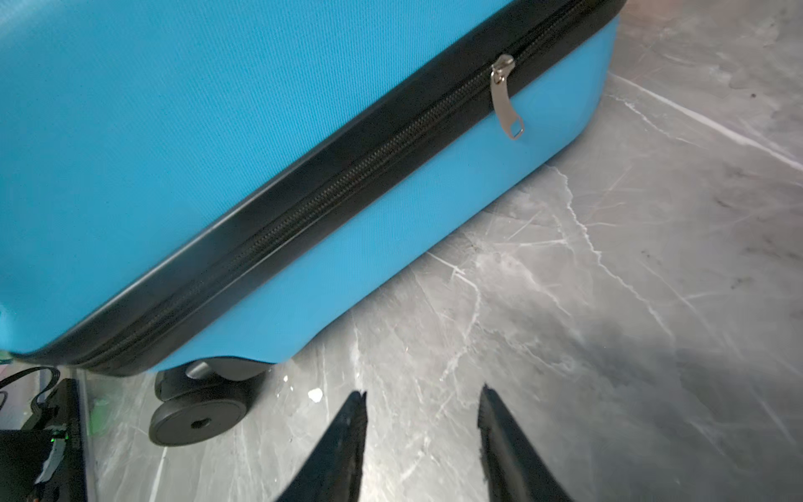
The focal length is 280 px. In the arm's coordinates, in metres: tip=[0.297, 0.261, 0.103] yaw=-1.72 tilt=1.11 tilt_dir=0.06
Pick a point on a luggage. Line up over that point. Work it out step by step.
Luggage: at (244, 154)
Where the gripper would land: (480, 421)
Offset right in the image ≈ -0.046 m
Offset up in the image ≈ 0.075 m
Image right, in the arm's axes = (cos(yaw), sin(yaw)) = (cos(-1.72), sin(-1.72)) = (-0.149, -0.989)
Image up, in the arm's axes = (-sin(yaw), cos(yaw)) = (0.989, -0.149)
Move = offset right × image right + offset up × image up = -0.046 × (-0.149, -0.989) + 0.075 × (0.989, -0.149) = (0.081, 0.034) m
Goal = tip + move = (0.297, 0.261) + (0.081, 0.034) = (0.378, 0.295) m
Distance to move = √(0.081² + 0.034²) = 0.088 m
Lined up already (within 0.02 m)? 0.088 ≥ 0.02, so no
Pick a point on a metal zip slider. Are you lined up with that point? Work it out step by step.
Metal zip slider: at (503, 67)
Where the gripper would land: (480, 421)
Offset right in the image ≈ 0.053 m
Offset up in the image ≈ 0.118 m
Image right, in the arm's axes = (cos(yaw), sin(yaw)) = (cos(-1.72), sin(-1.72)) = (-0.149, -0.989)
Image up, in the arm's axes = (-sin(yaw), cos(yaw)) = (0.989, -0.149)
Move = offset right × image right + offset up × image up = 0.053 × (-0.149, -0.989) + 0.118 × (0.989, -0.149) = (0.109, -0.070) m
Goal = tip + move = (0.297, 0.261) + (0.109, -0.070) = (0.406, 0.191) m
Distance to move = √(0.109² + (-0.070)²) = 0.130 m
Lined up (within 0.02 m)? 0.130 ≥ 0.02, so no
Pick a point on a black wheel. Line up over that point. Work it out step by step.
Black wheel: at (204, 412)
Where the gripper would land: (480, 421)
Offset right in the image ≈ -0.191 m
Offset up in the image ≈ 0.011 m
Image right, in the arm's axes = (cos(yaw), sin(yaw)) = (cos(-1.72), sin(-1.72)) = (-0.149, -0.989)
Image up, in the arm's axes = (-sin(yaw), cos(yaw)) = (0.989, -0.149)
Move = offset right × image right + offset up × image up = -0.191 × (-0.149, -0.989) + 0.011 × (0.989, -0.149) = (0.039, 0.187) m
Goal = tip + move = (0.297, 0.261) + (0.039, 0.187) = (0.336, 0.448) m
Distance to move = √(0.039² + 0.187²) = 0.191 m
Lined up already (within 0.02 m)? 0.191 ≥ 0.02, so no
